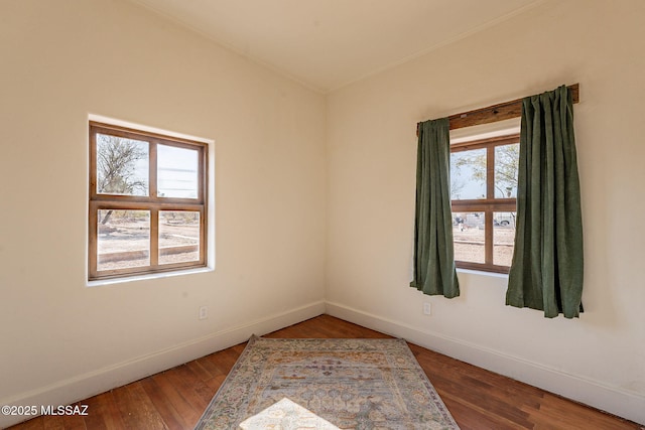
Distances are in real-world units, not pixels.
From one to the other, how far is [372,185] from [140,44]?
2.47m

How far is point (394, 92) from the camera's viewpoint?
3.12m

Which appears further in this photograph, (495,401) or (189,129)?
(189,129)

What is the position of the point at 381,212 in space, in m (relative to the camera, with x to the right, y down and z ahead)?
(0.66, -0.02, 3.23)

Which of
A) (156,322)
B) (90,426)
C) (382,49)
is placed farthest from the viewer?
(382,49)

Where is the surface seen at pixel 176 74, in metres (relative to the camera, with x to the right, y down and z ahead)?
(-1.25, -1.21, 2.49)

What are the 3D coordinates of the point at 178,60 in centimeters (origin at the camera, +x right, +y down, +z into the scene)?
(-124, -133, 250)

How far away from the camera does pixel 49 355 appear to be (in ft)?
6.29

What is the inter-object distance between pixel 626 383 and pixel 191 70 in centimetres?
402

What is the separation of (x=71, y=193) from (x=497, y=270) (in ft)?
11.1

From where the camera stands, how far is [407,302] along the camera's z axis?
9.86 ft

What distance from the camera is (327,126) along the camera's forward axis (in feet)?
12.6

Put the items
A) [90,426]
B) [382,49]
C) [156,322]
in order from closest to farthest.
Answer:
[90,426] < [156,322] < [382,49]

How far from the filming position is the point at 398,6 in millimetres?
2295

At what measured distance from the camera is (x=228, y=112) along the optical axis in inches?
112

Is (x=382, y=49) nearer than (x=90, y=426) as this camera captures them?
No

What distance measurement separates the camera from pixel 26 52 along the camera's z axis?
183cm

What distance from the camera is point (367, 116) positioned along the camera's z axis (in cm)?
337

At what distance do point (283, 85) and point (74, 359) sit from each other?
3.10 meters

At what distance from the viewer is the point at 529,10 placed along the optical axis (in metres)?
2.26

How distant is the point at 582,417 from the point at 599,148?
1.81 metres

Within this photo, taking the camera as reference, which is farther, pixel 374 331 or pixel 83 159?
pixel 374 331

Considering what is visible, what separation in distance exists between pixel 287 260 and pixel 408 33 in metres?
2.61
